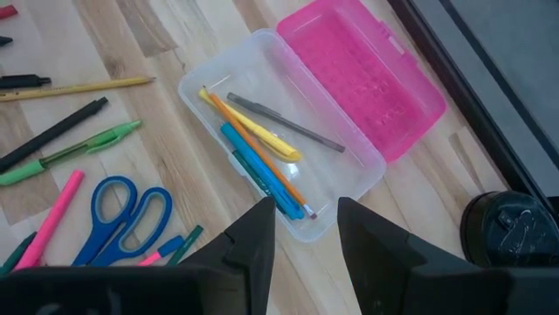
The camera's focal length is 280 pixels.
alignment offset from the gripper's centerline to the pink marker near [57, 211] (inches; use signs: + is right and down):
[-8.7, 3.2]
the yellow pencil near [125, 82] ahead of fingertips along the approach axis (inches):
8.8
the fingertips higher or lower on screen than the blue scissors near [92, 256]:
higher
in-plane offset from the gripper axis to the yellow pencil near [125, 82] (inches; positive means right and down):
[-7.1, -1.0]
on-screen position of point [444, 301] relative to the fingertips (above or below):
below
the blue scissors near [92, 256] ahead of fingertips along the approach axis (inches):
4.6
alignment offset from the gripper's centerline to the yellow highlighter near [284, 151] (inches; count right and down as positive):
[-0.3, 1.9]
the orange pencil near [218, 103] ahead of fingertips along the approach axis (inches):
8.7
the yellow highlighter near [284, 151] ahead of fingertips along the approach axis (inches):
8.1
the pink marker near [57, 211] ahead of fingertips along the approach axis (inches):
5.3
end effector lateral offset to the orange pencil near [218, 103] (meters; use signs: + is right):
-0.080
